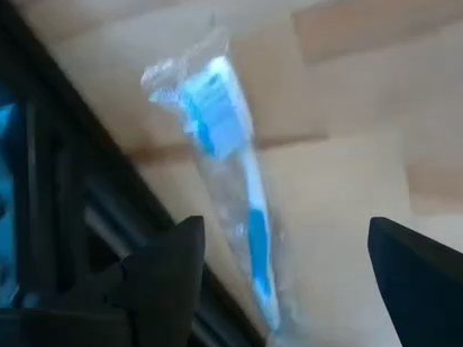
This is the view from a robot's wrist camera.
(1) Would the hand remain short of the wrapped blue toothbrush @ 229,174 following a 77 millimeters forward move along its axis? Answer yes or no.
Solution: No.
